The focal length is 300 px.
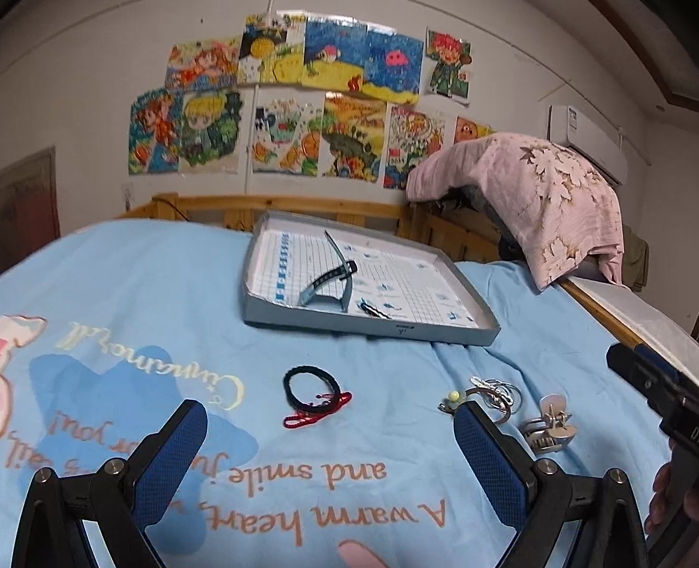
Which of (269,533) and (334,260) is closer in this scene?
(269,533)

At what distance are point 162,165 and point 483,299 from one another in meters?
1.206

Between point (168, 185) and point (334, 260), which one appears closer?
point (334, 260)

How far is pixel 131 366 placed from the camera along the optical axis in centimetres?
20.1

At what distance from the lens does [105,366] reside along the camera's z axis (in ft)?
0.599

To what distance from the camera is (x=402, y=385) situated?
0.945ft

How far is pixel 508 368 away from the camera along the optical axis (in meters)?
0.330

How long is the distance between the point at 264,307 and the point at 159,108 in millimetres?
1146

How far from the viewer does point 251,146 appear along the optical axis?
1.031m

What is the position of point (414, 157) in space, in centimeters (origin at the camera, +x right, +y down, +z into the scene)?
(27.9, -54.5, 118.0)

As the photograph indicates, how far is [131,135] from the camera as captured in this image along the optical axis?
0.869 meters

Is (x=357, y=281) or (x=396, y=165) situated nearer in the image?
(x=357, y=281)

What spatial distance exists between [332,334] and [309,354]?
0.144 feet

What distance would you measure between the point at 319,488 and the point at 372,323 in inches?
7.55

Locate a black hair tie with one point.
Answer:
(312, 393)

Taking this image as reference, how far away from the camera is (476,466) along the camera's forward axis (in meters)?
0.079

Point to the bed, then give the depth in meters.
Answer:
(191, 296), 0.298 meters

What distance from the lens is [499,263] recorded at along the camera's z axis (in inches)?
24.20

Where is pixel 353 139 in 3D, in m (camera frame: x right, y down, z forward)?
(0.023, -0.584, 1.103)
